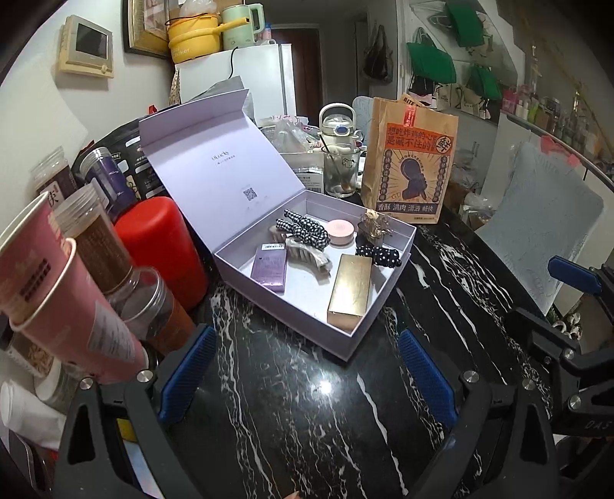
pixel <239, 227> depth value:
35.0 centimeters
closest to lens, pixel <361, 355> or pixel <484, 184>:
pixel <361, 355>
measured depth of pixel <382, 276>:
34.6 centimeters
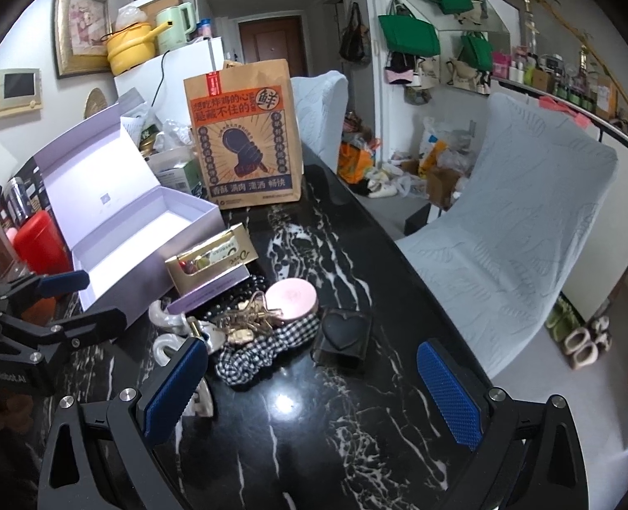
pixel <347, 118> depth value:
218.9 centimeters
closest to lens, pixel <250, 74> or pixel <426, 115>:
pixel <250, 74>
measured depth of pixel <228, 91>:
29.4 centimeters
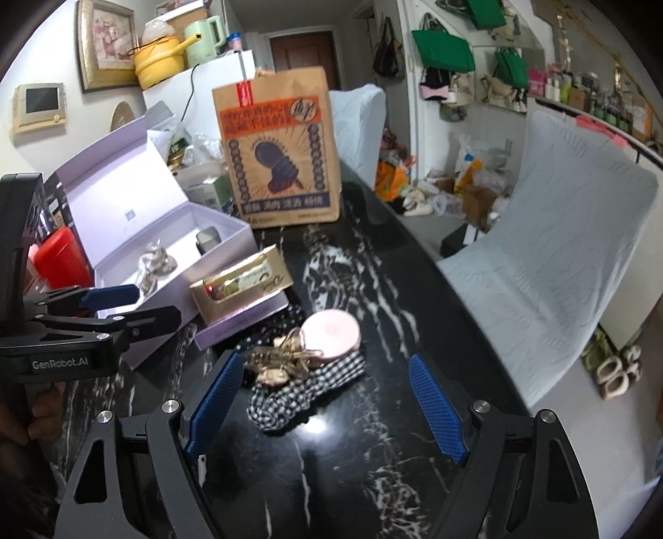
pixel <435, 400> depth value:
8.2 centimeters
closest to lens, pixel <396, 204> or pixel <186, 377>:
pixel <186, 377>
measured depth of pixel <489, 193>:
140.8 centimeters
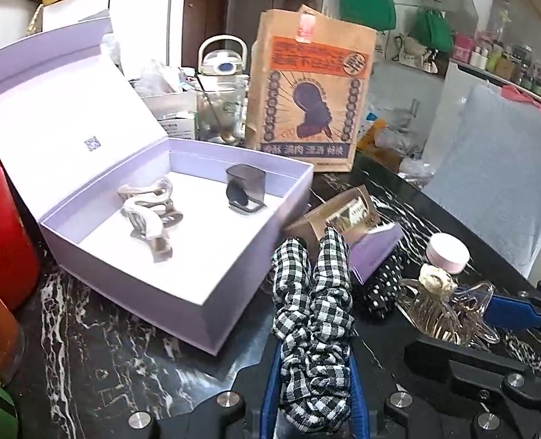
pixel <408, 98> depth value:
203.8 centimeters
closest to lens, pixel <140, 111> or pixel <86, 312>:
pixel <86, 312>
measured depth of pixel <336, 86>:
37.1 centimeters
